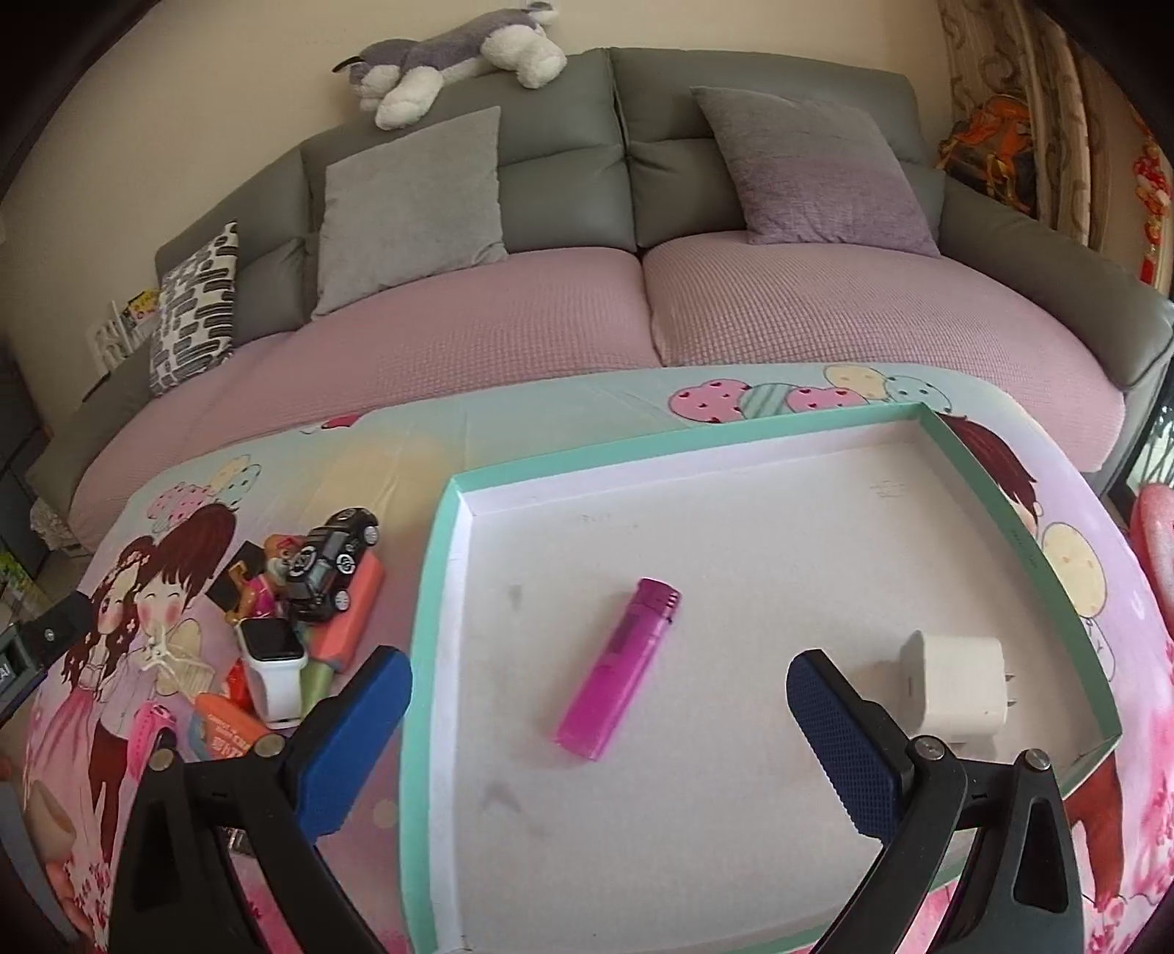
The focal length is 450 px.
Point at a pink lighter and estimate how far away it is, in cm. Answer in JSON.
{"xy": [596, 710], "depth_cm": 15.8}
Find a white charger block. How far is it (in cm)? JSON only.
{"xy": [952, 677], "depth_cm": 11.8}
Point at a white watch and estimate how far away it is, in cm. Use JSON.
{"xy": [271, 647], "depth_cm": 16.8}
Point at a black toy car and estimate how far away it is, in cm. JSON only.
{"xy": [332, 551], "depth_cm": 19.9}
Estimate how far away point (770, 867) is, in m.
0.113
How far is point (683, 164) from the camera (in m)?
0.655
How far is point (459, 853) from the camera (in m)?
0.132
